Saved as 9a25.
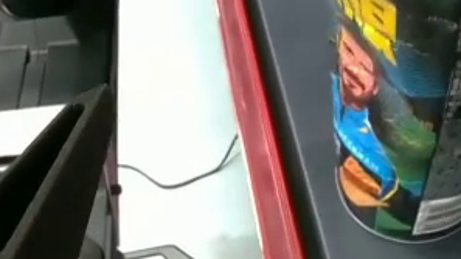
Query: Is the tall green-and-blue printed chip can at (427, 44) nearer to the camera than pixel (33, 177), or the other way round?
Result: Pixel (33, 177)
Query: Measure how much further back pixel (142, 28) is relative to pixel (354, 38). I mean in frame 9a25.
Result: Roughly 1586 mm
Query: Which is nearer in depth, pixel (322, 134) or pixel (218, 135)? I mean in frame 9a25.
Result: Pixel (322, 134)
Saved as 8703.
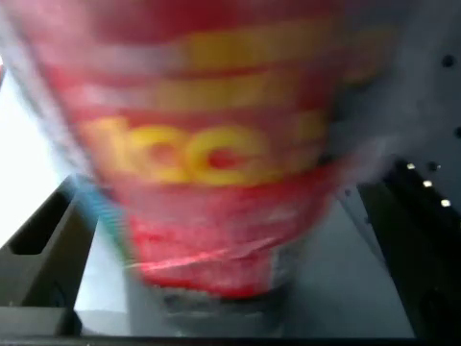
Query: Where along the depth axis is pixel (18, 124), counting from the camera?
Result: Roughly 312 mm
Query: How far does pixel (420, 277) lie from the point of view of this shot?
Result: Roughly 86 mm
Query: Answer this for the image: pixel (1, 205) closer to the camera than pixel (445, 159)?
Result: No
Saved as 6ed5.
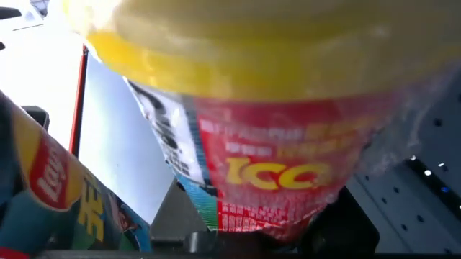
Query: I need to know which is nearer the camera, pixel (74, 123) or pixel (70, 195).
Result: Pixel (70, 195)
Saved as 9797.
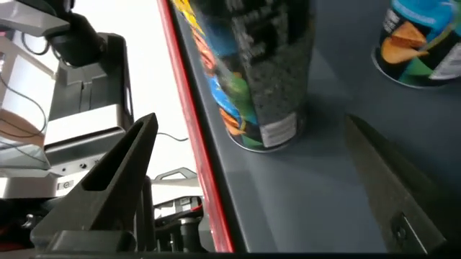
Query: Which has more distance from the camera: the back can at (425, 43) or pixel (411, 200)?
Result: The back can at (425, 43)
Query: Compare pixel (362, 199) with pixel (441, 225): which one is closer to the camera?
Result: Pixel (441, 225)
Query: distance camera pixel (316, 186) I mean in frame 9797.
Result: Roughly 175 mm
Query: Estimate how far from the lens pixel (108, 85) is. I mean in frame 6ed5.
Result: Roughly 369 mm
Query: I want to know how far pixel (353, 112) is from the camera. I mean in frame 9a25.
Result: Roughly 173 mm
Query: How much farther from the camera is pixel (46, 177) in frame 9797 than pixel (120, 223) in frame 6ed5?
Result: 251 mm
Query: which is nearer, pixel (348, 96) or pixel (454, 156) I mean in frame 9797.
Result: Pixel (454, 156)
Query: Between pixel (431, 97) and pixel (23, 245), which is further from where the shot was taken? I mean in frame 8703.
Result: Pixel (431, 97)
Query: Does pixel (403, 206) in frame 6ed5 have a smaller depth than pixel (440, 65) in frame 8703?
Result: No
